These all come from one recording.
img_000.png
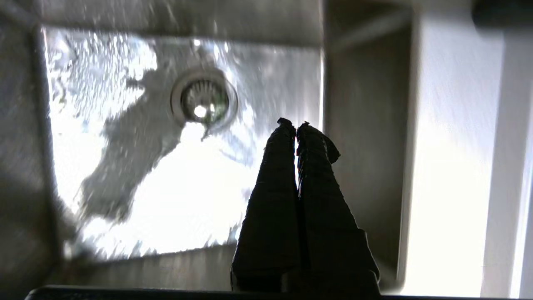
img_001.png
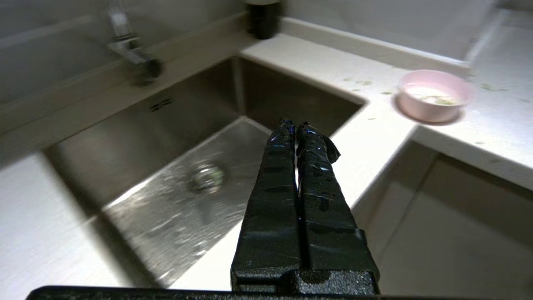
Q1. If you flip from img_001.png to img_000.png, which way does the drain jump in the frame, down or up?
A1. up

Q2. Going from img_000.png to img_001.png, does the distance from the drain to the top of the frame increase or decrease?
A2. increase

